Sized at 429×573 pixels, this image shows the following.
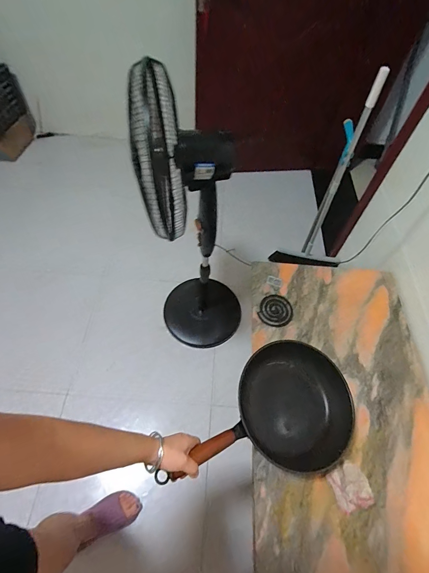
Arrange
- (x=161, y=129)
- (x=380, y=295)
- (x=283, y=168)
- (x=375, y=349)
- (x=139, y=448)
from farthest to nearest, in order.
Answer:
1. (x=283, y=168)
2. (x=380, y=295)
3. (x=375, y=349)
4. (x=161, y=129)
5. (x=139, y=448)

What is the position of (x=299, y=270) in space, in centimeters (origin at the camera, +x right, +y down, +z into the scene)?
(29.7, -5.6, 108.7)

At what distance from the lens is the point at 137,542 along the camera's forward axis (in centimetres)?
109.1

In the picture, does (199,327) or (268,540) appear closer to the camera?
(268,540)

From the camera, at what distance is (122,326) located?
59.16 inches

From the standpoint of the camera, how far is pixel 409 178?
1099 mm

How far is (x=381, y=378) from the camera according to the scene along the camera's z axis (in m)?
0.90

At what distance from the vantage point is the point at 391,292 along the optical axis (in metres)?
1.05

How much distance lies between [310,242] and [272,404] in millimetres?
875

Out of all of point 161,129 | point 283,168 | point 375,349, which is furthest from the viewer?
point 283,168

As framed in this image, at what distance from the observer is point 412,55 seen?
171.4cm

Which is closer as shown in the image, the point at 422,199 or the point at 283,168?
the point at 422,199

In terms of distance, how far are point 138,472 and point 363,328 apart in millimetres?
980

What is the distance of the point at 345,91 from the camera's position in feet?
5.32

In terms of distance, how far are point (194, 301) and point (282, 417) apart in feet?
2.80

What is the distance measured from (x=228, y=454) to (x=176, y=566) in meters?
0.38

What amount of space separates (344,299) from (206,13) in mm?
1225

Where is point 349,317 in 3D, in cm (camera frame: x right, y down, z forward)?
(43.4, 10.0, 100.0)

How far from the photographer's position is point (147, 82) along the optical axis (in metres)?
0.57

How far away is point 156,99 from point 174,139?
0.12 m

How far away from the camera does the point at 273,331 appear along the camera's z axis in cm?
95.6

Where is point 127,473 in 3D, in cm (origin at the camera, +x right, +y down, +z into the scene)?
(-33.0, 71.3, 118.6)

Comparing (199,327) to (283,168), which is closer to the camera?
(199,327)
